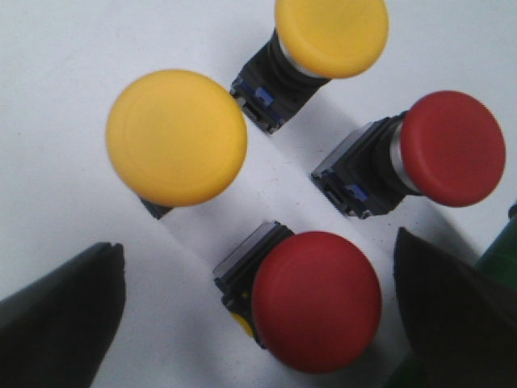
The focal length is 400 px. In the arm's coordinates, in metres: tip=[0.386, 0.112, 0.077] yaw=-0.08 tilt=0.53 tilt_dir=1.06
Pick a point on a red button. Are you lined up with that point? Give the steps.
Red button: pixel (317, 294)
Where the gripper would land: (257, 291)
Gap right in the image ~ 0.014 m
Gap up in the image ~ 0.001 m
Image right, in the arm's axes = (cos(yaw), sin(yaw)) = (cos(-0.08), sin(-0.08)) = (0.997, -0.080)
Image up, in the arm's axes = (-sin(yaw), cos(yaw)) = (0.080, 0.997)
Move = gap right * image right + gap up * image up = 0.014 * (0.997, -0.080) + 0.001 * (0.080, 0.997) = (0.014, 0.000) m
Goal = tip + move = (0.386, 0.112) + (0.014, 0.000) = (0.400, 0.112) m
Distance to move = sqrt(0.014**2 + 0.000**2) = 0.014 m
Lined up (within 0.02 m)? 0.014 < 0.02, so yes
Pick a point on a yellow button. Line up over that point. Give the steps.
Yellow button: pixel (176, 137)
Where the gripper would land: (257, 291)
Gap right in the image ~ -0.026 m
Gap up in the image ~ 0.042 m
Image right, in the arm's axes = (cos(yaw), sin(yaw)) = (cos(-0.08), sin(-0.08)) = (0.997, -0.080)
Image up, in the arm's axes = (-sin(yaw), cos(yaw)) = (0.080, 0.997)
Move = gap right * image right + gap up * image up = -0.026 * (0.997, -0.080) + 0.042 * (0.080, 0.997) = (-0.023, 0.044) m
Goal = tip + move = (0.386, 0.112) + (-0.023, 0.044) = (0.363, 0.156) m
Distance to move = sqrt((-0.023)**2 + 0.044**2) = 0.050 m
Lined up before the move (within 0.02 m)? 0.050 >= 0.02, so no
